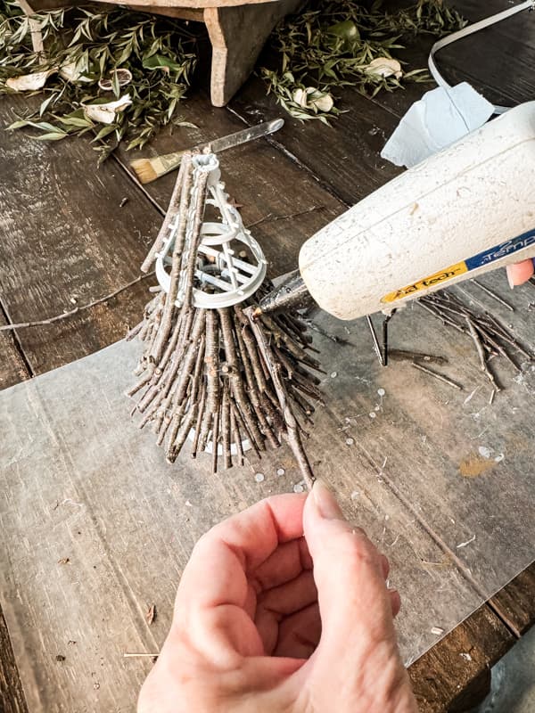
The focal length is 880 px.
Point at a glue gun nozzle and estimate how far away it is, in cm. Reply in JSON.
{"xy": [285, 297], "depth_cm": 41.3}
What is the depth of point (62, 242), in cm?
60.9
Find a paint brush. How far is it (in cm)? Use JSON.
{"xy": [216, 145], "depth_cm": 62.5}
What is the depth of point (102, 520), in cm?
46.6
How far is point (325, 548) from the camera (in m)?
0.34
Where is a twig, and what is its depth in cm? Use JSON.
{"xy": [282, 401], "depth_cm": 42.2}
